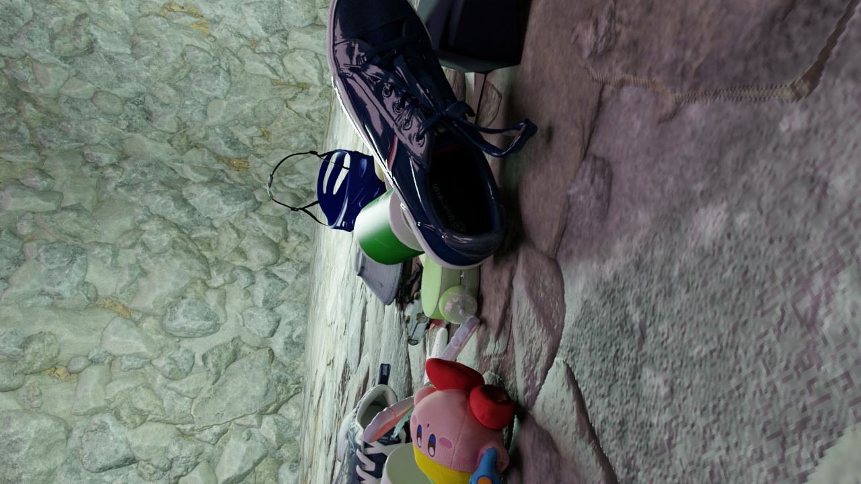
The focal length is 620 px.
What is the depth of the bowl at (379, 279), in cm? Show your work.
Edges: (355, 264), (400, 281)
Physical span across the view ≈ 7.6 cm
Apparent span = √((400 − 355)² + (281 − 264)²) = 48 px
Depth = focal length × physical span ÷ apparent span = 620 × 7.6 ÷ 48 = 98.2 cm
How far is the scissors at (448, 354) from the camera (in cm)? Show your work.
Edges: (476, 316), (369, 442)
Physical span across the view ≈ 16.3 cm
Apparent span = √((476 − 369)² + (442 − 316)²) = 165 px
Depth = focal length × physical span ÷ apparent span = 620 × 16.3 ÷ 165 = 61.2 cm
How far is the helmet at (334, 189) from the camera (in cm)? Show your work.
Edges: (266, 190), (385, 190)
Physical span across the view ≈ 23.0 cm
Apparent span = 385 − 266 = 119 px
Depth = focal length × physical span ÷ apparent span = 620 × 23.0 ÷ 119 = 119.8 cm
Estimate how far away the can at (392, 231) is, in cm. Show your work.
Edges: (370, 202), (399, 263)
Physical span across the view ≈ 8.3 cm
Apparent span = √((399 − 370)² + (263 − 202)²) = 68 px
Depth = focal length × physical span ÷ apparent span = 620 × 8.3 ÷ 68 = 75.7 cm
